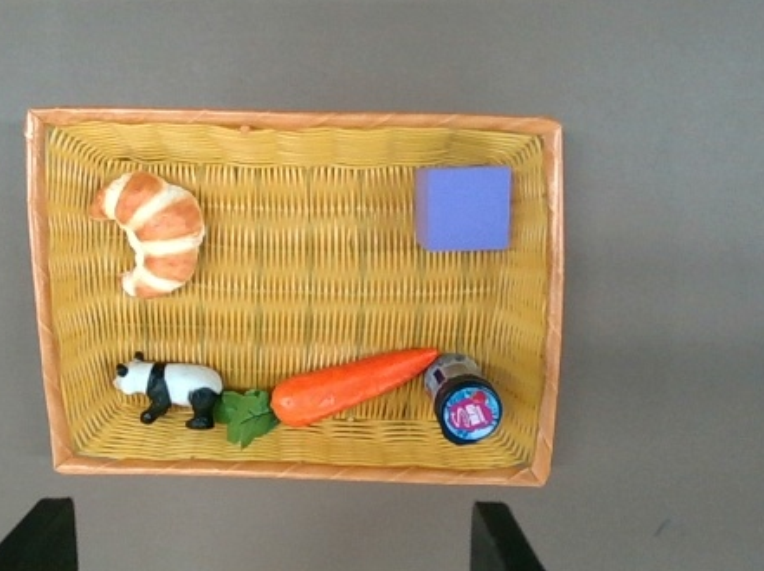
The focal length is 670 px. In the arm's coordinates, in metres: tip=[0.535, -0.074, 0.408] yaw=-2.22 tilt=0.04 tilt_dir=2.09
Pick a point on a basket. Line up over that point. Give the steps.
Basket: pixel (316, 275)
Spot straight below the gripper: (311, 302)
Error right in the image: about 0.005 m
Error up in the image: about 0.023 m
Image right, in the arm's axes = (cos(yaw), sin(yaw)) = (cos(-2.22), sin(-2.22)) = (-0.605, -0.797)
Image up, in the arm's axes = (-sin(yaw), cos(yaw)) = (0.797, -0.605)
Move = error right * image right + error up * image up = 0.005 * (-0.605, -0.797) + 0.023 * (0.797, -0.605) = (0.015, -0.018) m
New position = tip + move = (0.535, -0.074) + (0.015, -0.018) = (0.550, -0.092) m
Length of the move = sqrt(0.015^2 + (-0.018)^2) = 0.023 m
Already lined up (within 0.02 m)? 0.023 >= 0.02, so no
